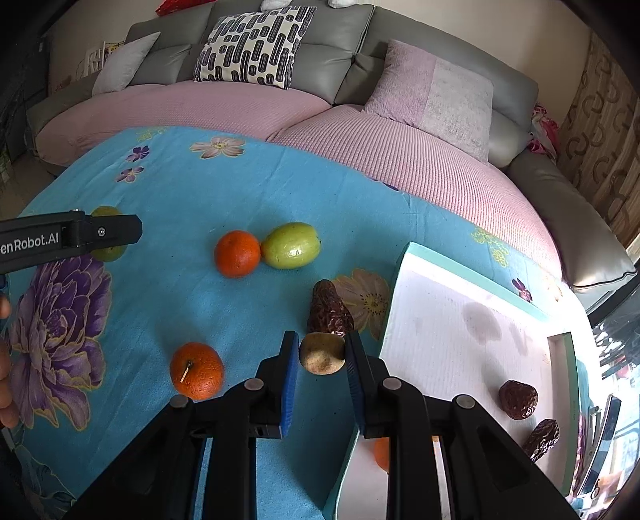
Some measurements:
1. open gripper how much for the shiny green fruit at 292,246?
About 4.8 centimeters across.
